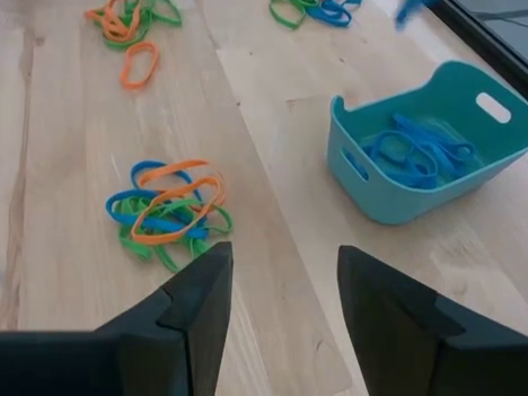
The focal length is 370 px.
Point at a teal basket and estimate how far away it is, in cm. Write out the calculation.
Position in the image: (445, 104)
Edges: (336, 176), (509, 90)
Span in the image = sqrt((509 - 336)**2 + (176 - 90)**2) = 193 px
Actual span ~ 15.9 cm
Depth = focal length * actual span / span in the image = 370 * 15.9 / 193 = 30.5 cm
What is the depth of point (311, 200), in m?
0.29
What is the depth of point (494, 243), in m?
0.28
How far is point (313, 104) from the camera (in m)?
0.36
